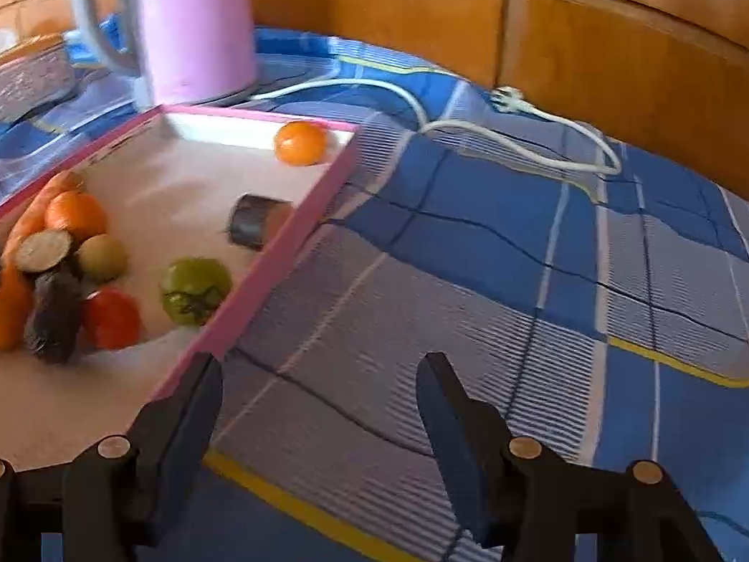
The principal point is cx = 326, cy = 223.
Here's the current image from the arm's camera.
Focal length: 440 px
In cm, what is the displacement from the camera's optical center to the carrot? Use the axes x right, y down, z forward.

(-17.6, -1.2, 22.9)

